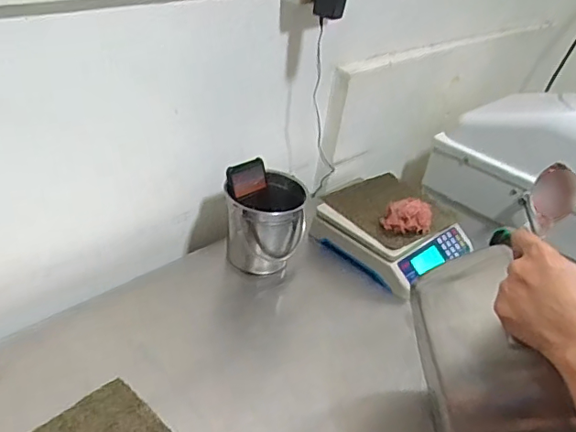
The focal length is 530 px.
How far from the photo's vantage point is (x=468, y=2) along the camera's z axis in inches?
50.53

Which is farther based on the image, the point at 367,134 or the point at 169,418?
the point at 367,134

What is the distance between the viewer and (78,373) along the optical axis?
25.46 inches

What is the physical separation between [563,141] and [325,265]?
0.629 meters

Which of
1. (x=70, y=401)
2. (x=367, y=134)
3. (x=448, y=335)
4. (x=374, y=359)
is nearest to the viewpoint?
(x=448, y=335)

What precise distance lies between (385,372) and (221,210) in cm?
38.6

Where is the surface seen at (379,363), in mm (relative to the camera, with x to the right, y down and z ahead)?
(129, 209, 751)

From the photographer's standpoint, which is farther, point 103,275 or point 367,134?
point 367,134

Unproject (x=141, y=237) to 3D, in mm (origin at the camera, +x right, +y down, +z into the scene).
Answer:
(-240, 35, 850)

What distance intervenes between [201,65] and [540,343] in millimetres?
615

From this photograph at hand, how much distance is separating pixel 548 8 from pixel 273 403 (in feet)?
5.017

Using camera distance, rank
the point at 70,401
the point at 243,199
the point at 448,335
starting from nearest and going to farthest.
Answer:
the point at 448,335 → the point at 70,401 → the point at 243,199

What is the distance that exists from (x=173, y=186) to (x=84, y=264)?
19.1cm

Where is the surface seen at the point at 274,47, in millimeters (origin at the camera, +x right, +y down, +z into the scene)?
(-23, -277, 862)

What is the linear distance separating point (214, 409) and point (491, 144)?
1012 mm

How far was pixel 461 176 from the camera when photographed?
122.8cm

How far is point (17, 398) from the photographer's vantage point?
2.021 ft

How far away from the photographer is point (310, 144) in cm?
104.6

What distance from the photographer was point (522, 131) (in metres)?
1.267

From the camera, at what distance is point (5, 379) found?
635 mm

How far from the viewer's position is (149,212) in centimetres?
85.2

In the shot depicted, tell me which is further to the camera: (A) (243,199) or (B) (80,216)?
(A) (243,199)

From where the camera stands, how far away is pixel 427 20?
1.227 meters
